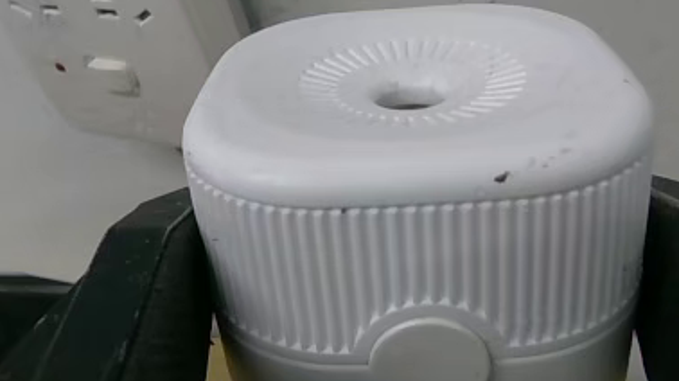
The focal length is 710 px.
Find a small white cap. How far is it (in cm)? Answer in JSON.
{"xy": [421, 180], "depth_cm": 6.9}
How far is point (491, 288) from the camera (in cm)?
7.2
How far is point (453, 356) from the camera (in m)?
0.074
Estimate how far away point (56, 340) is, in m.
0.065
